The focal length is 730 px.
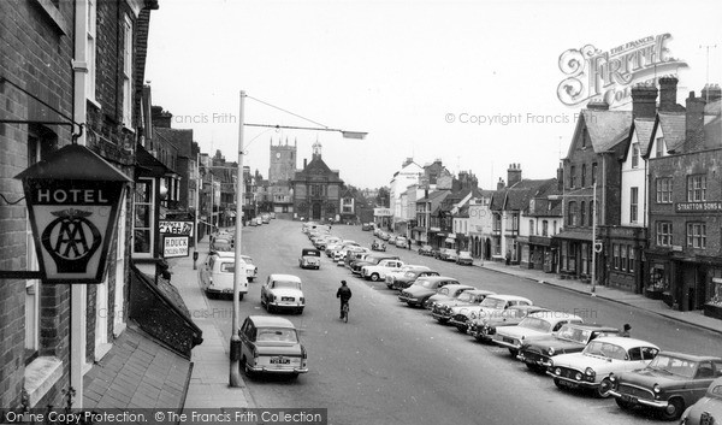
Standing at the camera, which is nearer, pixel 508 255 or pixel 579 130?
pixel 579 130

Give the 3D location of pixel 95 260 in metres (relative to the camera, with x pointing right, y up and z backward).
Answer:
(-1.83, -0.33, -5.01)

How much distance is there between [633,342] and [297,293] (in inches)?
586

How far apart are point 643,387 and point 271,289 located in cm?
1756

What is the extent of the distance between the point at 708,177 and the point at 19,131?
37244mm

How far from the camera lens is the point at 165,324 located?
14.8 meters

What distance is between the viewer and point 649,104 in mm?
48656

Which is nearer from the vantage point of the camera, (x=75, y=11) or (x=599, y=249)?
(x=75, y=11)

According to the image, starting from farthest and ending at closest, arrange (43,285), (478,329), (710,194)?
(710,194), (478,329), (43,285)

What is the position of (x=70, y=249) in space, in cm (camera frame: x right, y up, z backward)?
(-198, -25, -495)

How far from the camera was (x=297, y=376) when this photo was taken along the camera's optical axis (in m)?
19.2

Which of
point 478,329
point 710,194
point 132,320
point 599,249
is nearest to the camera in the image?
point 132,320

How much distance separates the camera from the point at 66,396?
688cm

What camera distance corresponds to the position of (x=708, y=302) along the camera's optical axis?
3519 cm

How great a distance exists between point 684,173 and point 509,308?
1856cm

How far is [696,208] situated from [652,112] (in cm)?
1341

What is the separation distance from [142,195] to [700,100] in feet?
107

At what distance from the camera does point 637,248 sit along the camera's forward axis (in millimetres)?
45281

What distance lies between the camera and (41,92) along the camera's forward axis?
5977 millimetres

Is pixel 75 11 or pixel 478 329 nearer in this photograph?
pixel 75 11

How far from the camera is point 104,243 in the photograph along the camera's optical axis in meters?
5.02

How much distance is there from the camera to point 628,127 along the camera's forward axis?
5278 cm

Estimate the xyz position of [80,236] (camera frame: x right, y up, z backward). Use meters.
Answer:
(-1.92, -0.16, -4.96)
